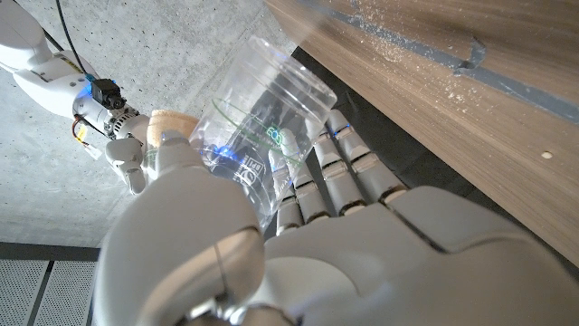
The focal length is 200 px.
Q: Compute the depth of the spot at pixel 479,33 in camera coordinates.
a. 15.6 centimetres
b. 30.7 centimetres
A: a
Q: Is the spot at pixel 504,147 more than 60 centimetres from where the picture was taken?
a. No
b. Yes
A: a
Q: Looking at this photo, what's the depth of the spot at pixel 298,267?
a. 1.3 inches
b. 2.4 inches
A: b
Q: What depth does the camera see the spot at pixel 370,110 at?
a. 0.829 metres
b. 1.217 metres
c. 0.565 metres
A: c
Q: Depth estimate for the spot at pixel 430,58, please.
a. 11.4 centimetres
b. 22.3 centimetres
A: b
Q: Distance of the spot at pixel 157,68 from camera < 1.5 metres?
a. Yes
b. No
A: a
